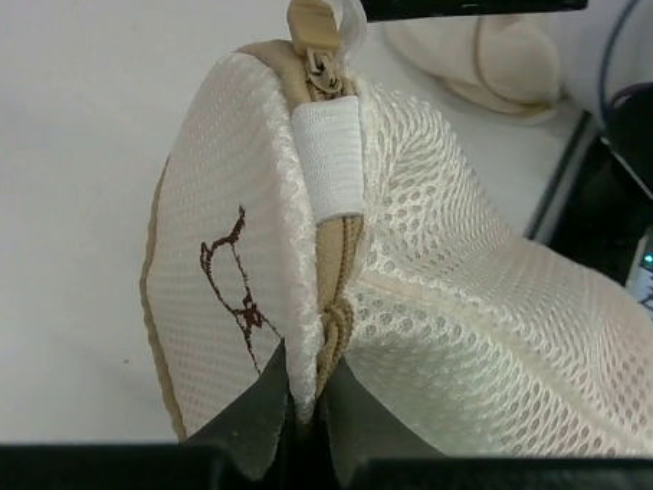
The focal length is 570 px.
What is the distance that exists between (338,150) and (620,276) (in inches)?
17.45

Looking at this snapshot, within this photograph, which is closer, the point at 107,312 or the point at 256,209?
the point at 256,209

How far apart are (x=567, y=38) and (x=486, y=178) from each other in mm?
162

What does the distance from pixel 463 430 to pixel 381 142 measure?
77 mm

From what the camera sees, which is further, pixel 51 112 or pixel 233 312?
pixel 51 112

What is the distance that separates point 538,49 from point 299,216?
504 mm

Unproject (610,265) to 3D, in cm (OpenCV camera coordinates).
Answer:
(24.2, 1.7, 48.3)

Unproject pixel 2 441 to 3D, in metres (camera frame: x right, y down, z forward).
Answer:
(-0.207, 0.126, 0.345)

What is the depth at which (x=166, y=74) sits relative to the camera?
528 millimetres

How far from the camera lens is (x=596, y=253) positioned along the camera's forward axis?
1.596 ft

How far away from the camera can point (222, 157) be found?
13.8 centimetres

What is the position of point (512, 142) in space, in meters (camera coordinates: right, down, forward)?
(0.179, -0.098, 0.552)

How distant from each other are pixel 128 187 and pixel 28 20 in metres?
0.222

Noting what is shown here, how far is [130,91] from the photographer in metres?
0.511

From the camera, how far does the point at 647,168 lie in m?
0.408

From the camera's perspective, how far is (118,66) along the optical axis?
52.5 cm

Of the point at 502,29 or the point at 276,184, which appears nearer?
the point at 276,184

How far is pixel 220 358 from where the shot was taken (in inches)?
5.93

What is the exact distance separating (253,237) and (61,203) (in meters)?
0.373

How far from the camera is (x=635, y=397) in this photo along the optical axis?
0.160 m

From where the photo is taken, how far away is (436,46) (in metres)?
0.550

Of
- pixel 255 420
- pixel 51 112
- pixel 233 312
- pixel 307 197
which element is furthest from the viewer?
pixel 51 112

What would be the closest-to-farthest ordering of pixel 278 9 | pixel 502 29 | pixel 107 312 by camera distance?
1. pixel 107 312
2. pixel 502 29
3. pixel 278 9
